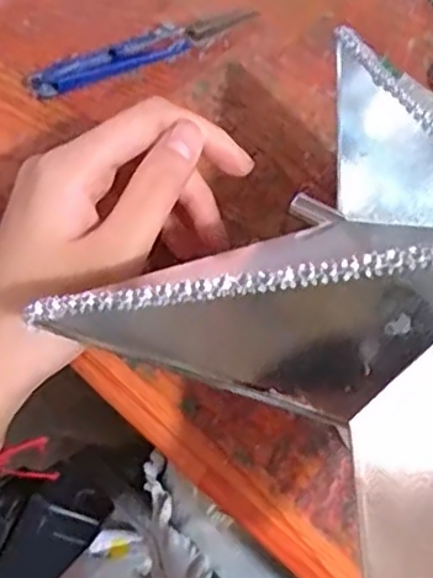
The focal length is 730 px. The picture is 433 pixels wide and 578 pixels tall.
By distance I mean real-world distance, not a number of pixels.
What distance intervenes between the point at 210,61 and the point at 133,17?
53 millimetres

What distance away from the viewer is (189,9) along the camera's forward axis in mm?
400

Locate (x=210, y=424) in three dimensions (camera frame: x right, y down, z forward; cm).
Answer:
(-0.2, 5.1, 27.0)

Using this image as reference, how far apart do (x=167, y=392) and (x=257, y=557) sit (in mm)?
131

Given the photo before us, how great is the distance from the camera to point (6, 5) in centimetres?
40.8

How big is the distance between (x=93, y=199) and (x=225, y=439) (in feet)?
0.323

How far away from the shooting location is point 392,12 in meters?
0.392

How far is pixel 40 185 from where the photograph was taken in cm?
26.0

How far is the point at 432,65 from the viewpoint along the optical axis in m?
0.373

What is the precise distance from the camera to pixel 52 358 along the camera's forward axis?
0.263 m

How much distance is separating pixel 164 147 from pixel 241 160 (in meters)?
0.032

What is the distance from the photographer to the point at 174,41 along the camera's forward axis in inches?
14.93

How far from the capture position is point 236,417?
0.883 ft

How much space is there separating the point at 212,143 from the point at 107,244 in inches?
2.18

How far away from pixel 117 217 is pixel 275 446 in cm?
9.9

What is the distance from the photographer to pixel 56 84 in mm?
366

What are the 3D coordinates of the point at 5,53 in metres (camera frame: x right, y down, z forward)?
(-0.107, -0.120, 0.387)

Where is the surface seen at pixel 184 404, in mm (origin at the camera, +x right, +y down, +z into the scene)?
(-12, 44, 275)
